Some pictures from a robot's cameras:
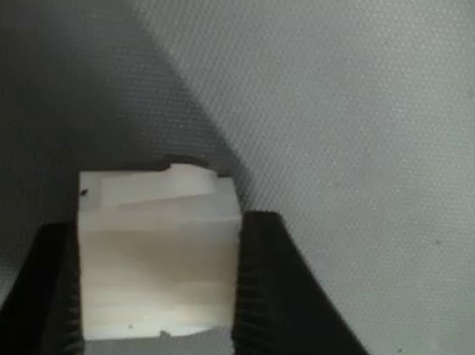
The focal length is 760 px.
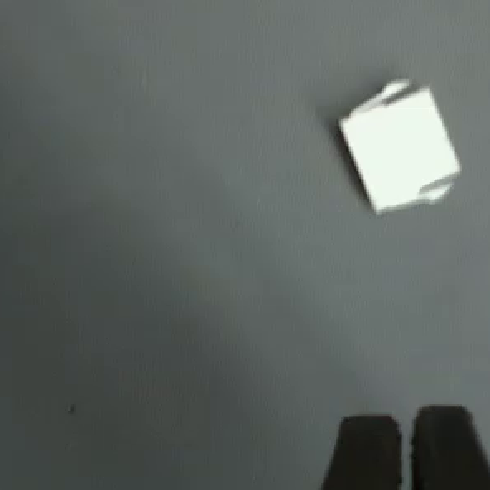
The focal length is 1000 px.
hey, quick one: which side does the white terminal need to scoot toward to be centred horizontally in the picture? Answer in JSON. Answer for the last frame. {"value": "left"}
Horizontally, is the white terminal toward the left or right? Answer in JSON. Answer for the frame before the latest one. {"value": "left"}
